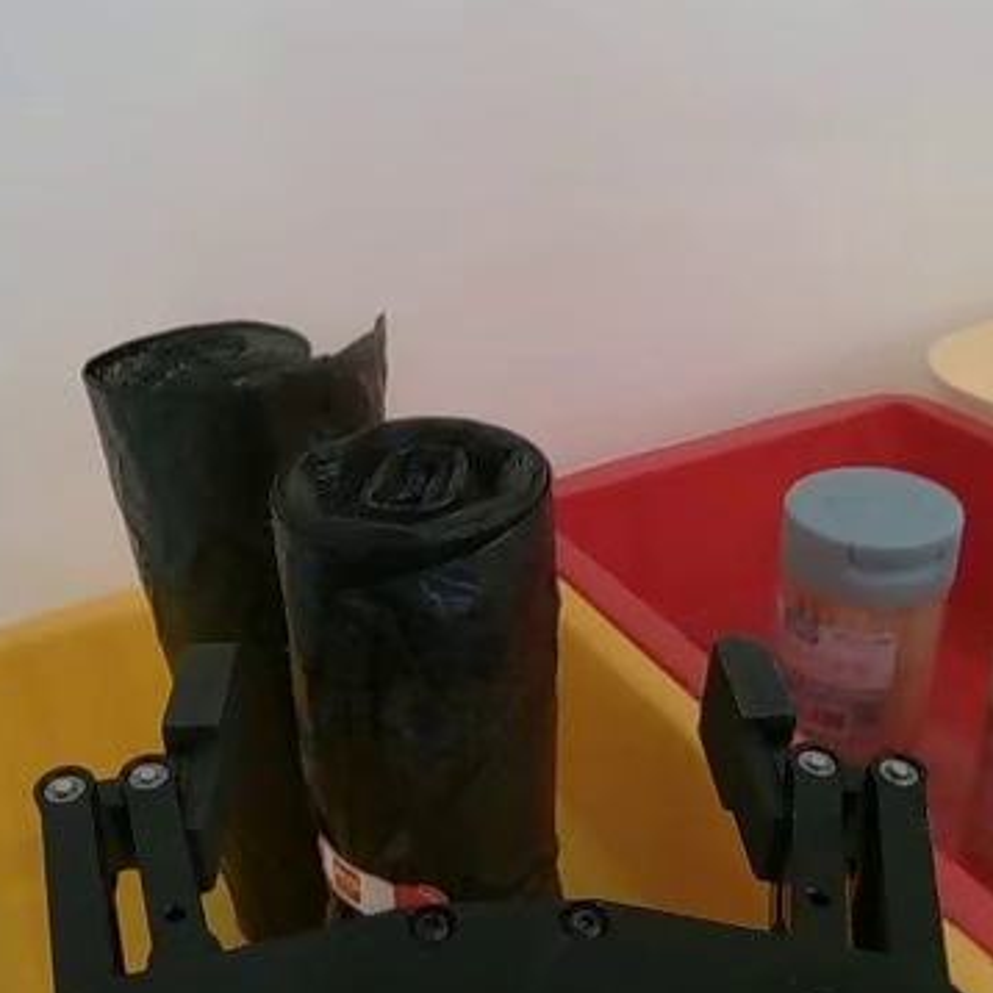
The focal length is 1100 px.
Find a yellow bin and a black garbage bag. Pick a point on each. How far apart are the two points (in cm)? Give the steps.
Yellow bin: pixel (9, 703), depth: about 29.2 cm
Black garbage bag: pixel (417, 522), depth: about 14.7 cm
Difference across the image: about 12.5 cm
Depth difference = 29.2 - 14.7 = 14.5 cm
Distance = sqrt(difference across the image^2 + depth difference^2) = sqrt(12.5^2 + 14.5^2) = 19.1 cm
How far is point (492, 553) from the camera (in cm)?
14.7
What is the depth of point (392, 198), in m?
0.340
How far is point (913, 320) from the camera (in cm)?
45.8
